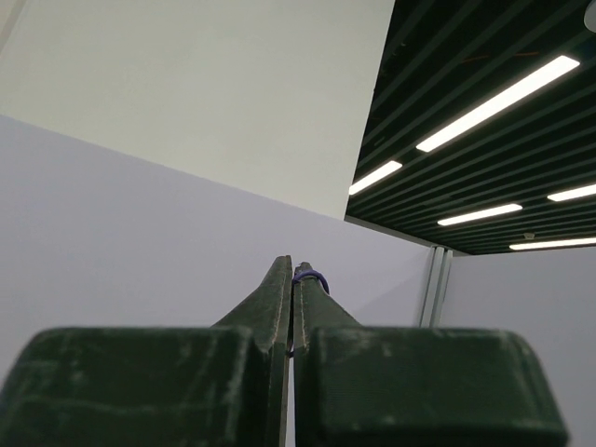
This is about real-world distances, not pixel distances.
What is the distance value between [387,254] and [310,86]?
423 mm

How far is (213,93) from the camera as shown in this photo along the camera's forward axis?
0.775 metres

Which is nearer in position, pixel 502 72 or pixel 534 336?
pixel 534 336

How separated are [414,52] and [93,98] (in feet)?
6.309

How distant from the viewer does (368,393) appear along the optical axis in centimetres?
3.1

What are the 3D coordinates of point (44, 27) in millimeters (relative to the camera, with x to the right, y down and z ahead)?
(-492, -377, 697)

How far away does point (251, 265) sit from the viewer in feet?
2.188

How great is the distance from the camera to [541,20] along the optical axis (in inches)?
65.50

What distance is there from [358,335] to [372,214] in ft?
17.207

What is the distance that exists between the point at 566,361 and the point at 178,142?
0.731 metres

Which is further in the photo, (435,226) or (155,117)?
(435,226)

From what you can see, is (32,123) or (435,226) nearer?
(32,123)

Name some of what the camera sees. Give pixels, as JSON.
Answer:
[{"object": "cable", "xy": [322, 277]}]

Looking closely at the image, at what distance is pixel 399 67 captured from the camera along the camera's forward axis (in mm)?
2291

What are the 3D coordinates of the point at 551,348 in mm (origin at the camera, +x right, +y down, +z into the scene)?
(324, 161, 463)

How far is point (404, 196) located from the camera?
4176 millimetres

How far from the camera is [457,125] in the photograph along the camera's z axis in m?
2.549

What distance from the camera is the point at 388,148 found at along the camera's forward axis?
3254mm
